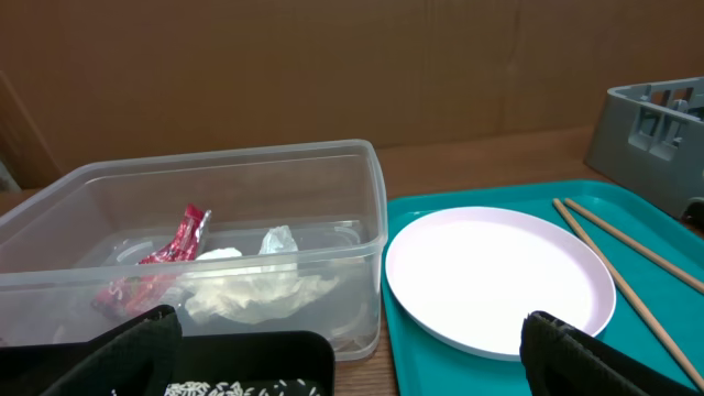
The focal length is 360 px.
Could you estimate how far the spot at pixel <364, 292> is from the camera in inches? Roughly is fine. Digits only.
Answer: 10
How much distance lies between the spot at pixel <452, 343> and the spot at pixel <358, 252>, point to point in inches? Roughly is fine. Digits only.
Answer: 4
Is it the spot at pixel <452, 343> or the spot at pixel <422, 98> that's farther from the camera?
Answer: spot at pixel <422, 98>
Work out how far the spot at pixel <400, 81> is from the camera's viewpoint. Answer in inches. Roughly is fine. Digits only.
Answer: 22
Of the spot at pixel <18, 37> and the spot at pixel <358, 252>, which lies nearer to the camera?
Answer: spot at pixel <358, 252>
